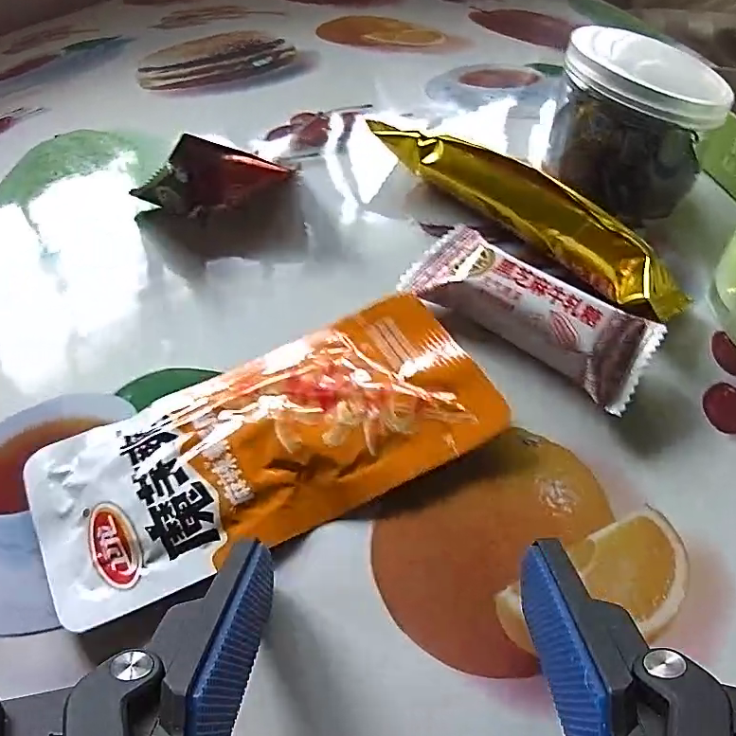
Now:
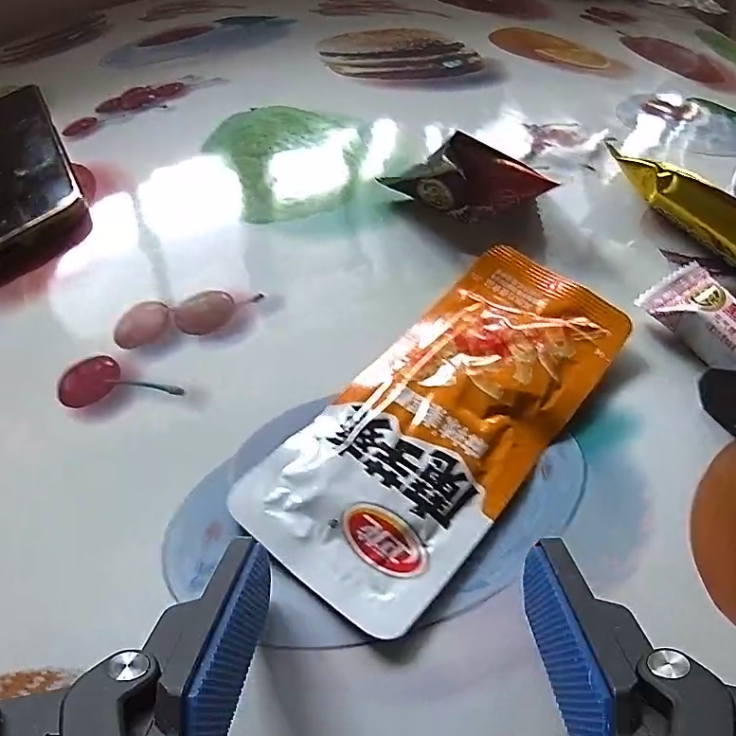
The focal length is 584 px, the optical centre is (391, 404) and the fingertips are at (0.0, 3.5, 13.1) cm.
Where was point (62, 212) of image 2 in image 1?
out of view
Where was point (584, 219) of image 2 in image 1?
[346, 203]
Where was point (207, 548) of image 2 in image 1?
out of view
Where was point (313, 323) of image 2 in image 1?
[40, 340]
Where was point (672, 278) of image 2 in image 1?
[435, 250]
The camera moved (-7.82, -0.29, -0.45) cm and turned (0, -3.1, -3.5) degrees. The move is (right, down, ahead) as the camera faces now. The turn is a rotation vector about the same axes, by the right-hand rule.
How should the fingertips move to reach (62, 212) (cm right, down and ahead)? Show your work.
Same point in image 1: out of view, so can't triangulate
Estimated depth ≈ 18.6 cm
Right of the camera ≈ -12.4 cm
Down from the camera ≈ -7.2 cm
From the fingertips = (right, down, depth) - fingertips = (-12.4, -7.2, 18.6) - (0.0, 3.5, 13.1) = (-12.4, -10.7, 5.5) cm
Between the fingers? no
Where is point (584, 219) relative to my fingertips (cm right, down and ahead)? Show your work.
Same point in image 1: (346, 203)
Lens distortion: too large to triangulate
Estimated depth ≈ 20.9 cm
Right of the camera ≈ 7.5 cm
Down from the camera ≈ -7.2 cm
From the fingertips = (right, down, depth) - fingertips = (7.5, -7.2, 20.9) - (0.0, 3.5, 13.1) = (7.5, -10.7, 7.8) cm
Between the fingers? no
